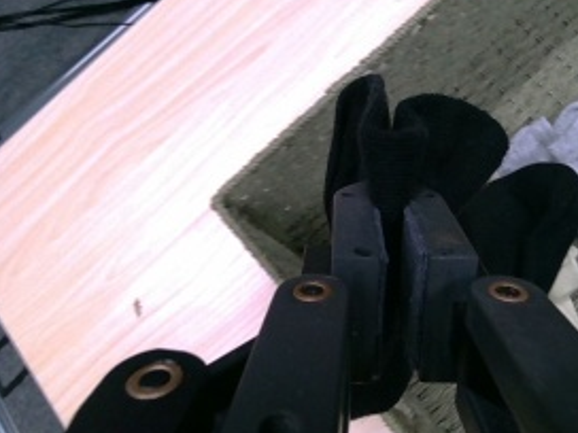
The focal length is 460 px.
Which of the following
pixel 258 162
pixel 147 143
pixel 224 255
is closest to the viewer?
pixel 258 162

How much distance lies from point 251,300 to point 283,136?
6.29 inches

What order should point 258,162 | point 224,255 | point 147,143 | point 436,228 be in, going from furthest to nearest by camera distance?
1. point 147,143
2. point 224,255
3. point 258,162
4. point 436,228

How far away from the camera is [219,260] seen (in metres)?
0.395

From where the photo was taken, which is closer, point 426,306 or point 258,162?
point 426,306

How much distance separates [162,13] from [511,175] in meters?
0.351

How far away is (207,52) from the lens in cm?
43.3

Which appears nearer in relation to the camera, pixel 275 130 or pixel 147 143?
pixel 275 130

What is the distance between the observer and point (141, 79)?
44.9 centimetres

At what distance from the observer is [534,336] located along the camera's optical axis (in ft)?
0.201

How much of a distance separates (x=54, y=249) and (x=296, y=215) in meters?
0.231

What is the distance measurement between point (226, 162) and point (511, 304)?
1.169ft

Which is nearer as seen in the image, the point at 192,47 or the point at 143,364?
the point at 143,364

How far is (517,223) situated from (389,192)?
218mm

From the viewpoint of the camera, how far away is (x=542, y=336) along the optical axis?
0.061 metres

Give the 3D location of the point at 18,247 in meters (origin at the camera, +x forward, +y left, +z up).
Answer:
(0.458, 0.245, -0.029)

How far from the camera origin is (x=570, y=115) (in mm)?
312

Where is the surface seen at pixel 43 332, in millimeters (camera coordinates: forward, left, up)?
(434, 212, -102)

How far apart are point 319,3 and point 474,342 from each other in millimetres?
393

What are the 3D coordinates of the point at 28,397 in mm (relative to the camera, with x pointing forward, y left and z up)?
(1189, 616, -437)

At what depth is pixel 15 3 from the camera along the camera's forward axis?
4.763ft

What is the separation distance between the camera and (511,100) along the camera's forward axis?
1.123 ft

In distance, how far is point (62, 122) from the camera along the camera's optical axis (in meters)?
0.467
